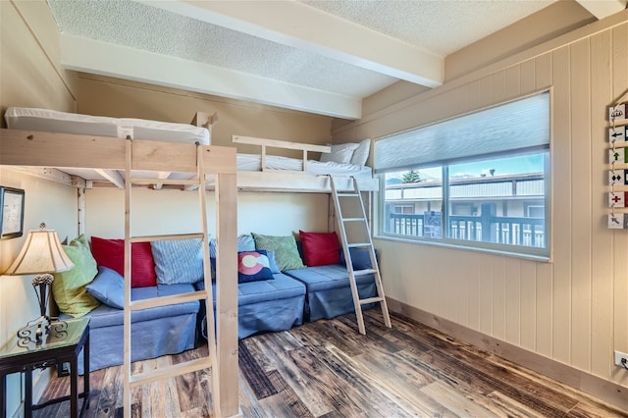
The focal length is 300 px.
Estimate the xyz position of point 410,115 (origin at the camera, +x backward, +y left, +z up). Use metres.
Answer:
(-3.29, -1.07, 1.03)

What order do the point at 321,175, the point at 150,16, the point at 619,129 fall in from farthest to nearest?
the point at 321,175 → the point at 150,16 → the point at 619,129

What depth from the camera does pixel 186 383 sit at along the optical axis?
2.14 metres

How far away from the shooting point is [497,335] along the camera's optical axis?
2516 mm

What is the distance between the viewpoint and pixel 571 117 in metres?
2.09

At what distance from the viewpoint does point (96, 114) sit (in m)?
3.20

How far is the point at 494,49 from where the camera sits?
2.53m

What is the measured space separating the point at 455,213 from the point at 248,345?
234 cm

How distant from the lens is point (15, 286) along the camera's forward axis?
5.59 feet

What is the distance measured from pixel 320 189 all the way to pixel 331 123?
5.61 feet

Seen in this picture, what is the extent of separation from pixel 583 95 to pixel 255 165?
2.61 m

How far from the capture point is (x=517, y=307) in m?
2.39

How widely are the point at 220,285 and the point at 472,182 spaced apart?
2395mm

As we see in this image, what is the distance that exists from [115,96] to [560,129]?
4133mm

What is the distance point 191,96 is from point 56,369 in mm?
2958

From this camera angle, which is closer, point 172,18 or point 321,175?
point 172,18

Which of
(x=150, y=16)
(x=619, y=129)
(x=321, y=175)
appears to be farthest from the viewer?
(x=321, y=175)

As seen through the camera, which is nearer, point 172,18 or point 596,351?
point 596,351

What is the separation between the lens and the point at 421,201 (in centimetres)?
332

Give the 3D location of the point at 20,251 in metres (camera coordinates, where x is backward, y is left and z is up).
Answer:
(-1.64, 1.62, -0.24)

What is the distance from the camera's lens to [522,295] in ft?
7.73

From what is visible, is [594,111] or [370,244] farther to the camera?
[370,244]

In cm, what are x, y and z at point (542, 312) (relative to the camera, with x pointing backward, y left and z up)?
(-224, -171, -78)
